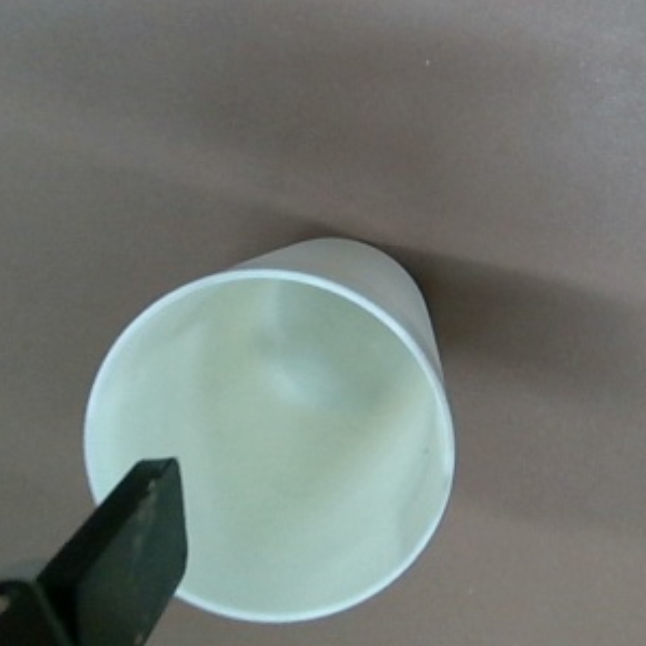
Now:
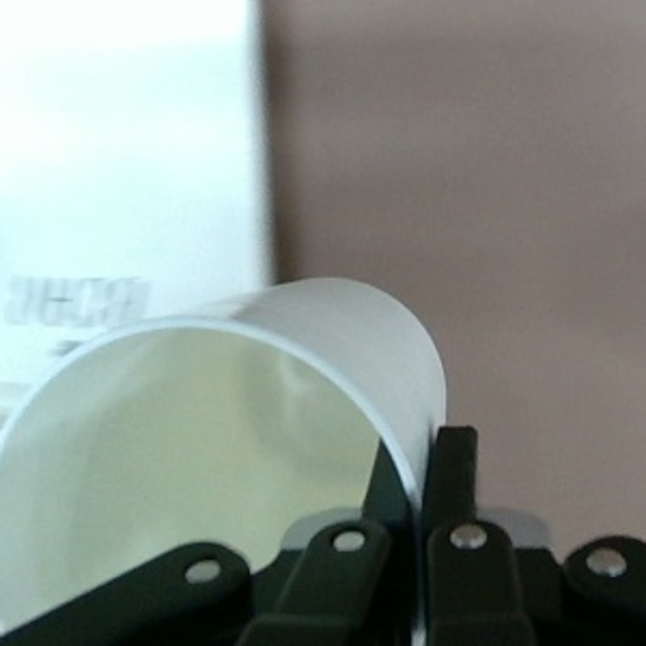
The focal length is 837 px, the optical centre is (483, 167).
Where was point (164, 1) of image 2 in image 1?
out of view
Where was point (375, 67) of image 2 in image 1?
out of view
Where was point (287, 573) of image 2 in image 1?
on the gripper
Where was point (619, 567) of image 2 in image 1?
on the gripper
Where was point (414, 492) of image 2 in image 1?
on the gripper
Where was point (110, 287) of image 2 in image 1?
out of view
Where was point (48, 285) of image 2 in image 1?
out of view
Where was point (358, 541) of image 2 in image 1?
on the gripper
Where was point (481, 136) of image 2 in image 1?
out of view
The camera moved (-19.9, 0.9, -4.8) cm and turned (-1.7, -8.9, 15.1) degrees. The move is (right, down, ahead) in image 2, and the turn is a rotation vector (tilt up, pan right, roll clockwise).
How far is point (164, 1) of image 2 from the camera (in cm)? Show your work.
In image 1: out of view, so can't triangulate
Estimated depth ~ 33.2 cm
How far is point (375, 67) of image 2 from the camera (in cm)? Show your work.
In image 1: out of view, so can't triangulate
Estimated depth ~ 32.7 cm
